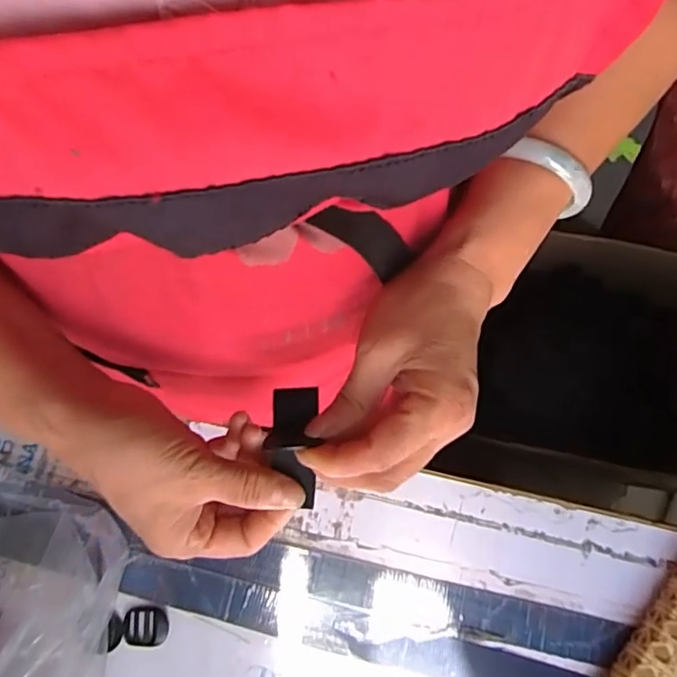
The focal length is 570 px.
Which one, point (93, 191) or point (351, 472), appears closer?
point (93, 191)

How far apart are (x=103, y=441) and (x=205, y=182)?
16.2cm

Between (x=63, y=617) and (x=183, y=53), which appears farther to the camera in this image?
(x=63, y=617)

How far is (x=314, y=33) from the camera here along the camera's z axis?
16.4 cm

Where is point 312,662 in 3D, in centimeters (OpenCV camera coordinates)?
(-2.3, 28.0, 49.4)

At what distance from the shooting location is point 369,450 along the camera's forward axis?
10.59 inches

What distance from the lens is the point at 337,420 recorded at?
292 millimetres

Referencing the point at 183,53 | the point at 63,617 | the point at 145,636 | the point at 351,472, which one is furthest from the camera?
the point at 145,636

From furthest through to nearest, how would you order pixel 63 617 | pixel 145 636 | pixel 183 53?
pixel 145 636 → pixel 63 617 → pixel 183 53

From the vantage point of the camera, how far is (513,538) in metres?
0.524

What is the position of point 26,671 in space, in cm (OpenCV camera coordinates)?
(-21.3, 22.7, 38.4)

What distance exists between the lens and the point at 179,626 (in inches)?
19.56

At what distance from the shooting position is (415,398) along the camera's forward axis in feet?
0.877

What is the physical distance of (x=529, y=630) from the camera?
50.9 cm

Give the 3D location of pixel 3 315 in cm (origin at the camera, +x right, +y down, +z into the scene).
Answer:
(-17.7, -1.2, 29.5)

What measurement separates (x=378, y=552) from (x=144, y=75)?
454mm

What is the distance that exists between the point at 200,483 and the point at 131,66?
19.7 centimetres

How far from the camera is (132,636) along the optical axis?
0.492m

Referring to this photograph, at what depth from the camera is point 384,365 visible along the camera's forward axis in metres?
0.281

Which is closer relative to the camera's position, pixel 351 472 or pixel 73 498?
pixel 351 472

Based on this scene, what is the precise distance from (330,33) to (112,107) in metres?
0.066

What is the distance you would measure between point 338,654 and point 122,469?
0.319 meters

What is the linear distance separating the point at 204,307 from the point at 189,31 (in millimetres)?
146
